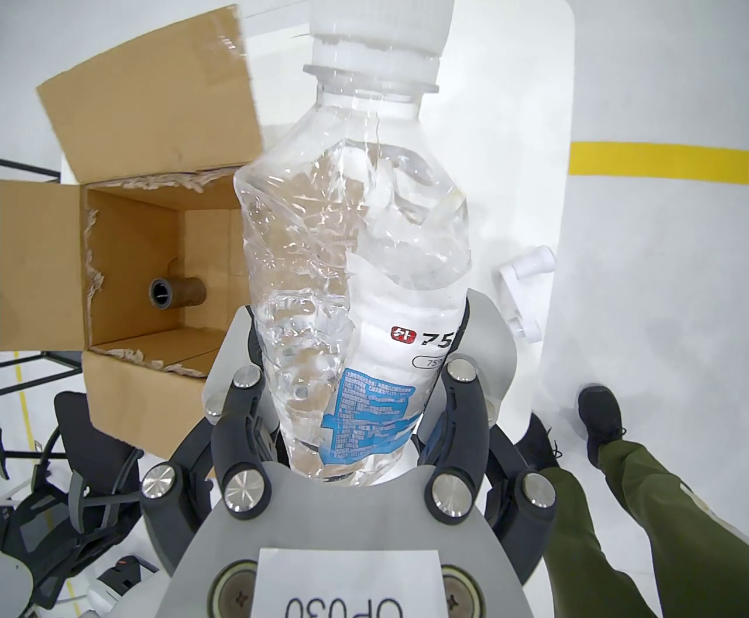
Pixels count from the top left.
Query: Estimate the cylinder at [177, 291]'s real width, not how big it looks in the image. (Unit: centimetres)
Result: 4.9 cm.
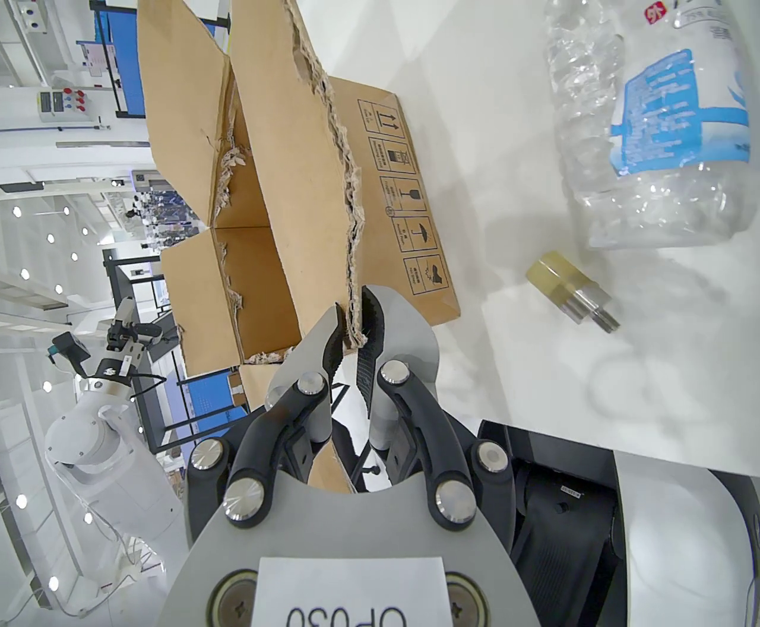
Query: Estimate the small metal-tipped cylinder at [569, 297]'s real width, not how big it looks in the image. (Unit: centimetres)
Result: 2.6 cm.
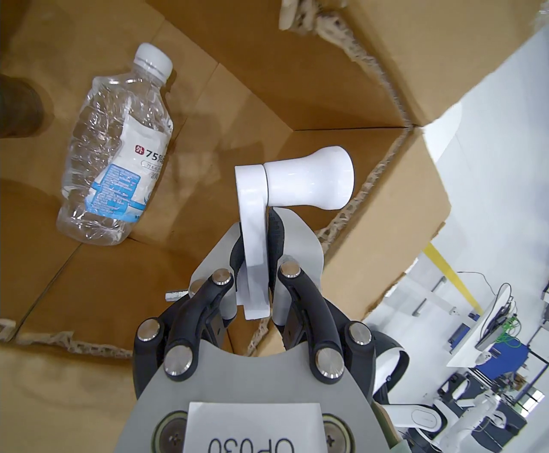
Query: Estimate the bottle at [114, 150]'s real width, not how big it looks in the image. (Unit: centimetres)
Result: 8.1 cm.
